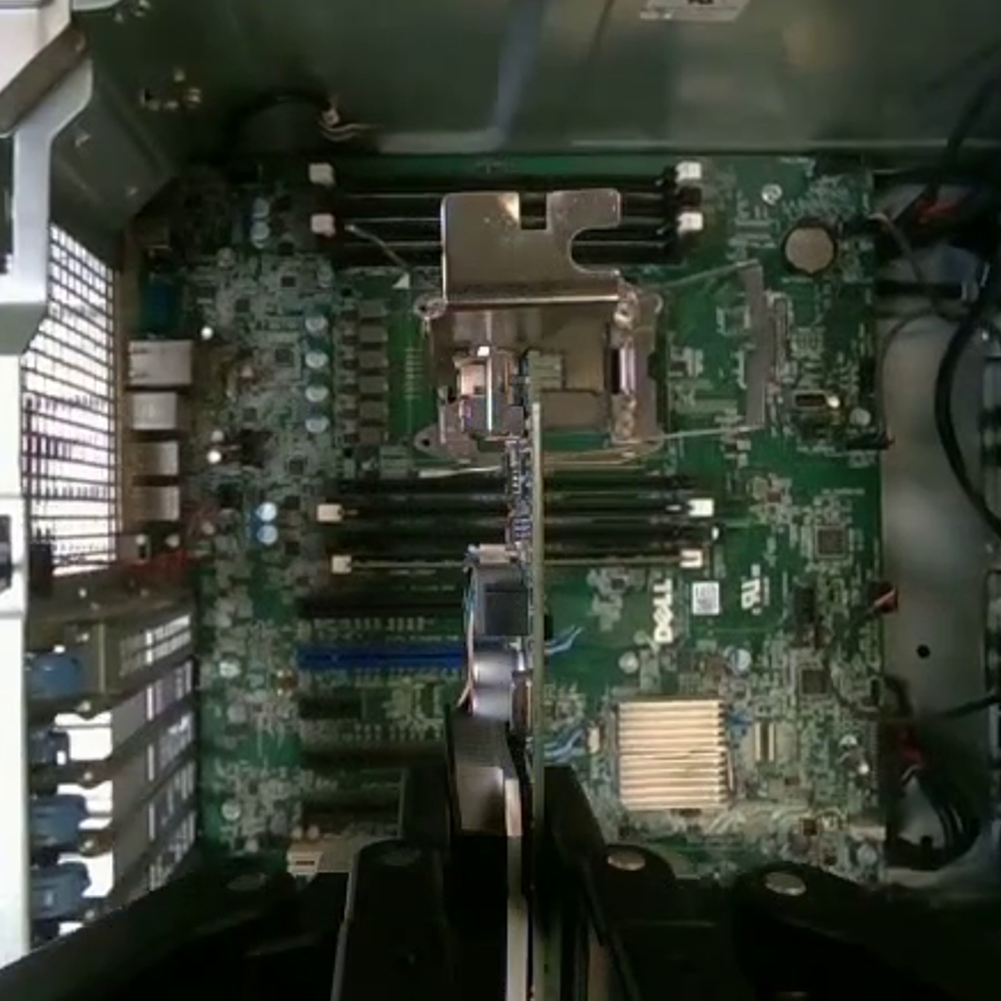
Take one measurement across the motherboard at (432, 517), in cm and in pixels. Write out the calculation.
Physical size ~ 28.3 cm
Edge pixels: (184, 517), (878, 517)
Apparent size = 878 - 184 = 694 px
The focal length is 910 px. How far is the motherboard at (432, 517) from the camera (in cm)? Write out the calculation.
Depth = focal length * physical size / apparent size = 910 * 28.3 / 694 = 37.1 cm
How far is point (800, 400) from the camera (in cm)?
35.8
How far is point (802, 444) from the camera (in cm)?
37.1
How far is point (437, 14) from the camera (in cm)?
27.4
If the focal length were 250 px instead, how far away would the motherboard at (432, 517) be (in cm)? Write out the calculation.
Depth = focal length * physical size / apparent size = 250 * 28.3 / 694 = 10.2 cm
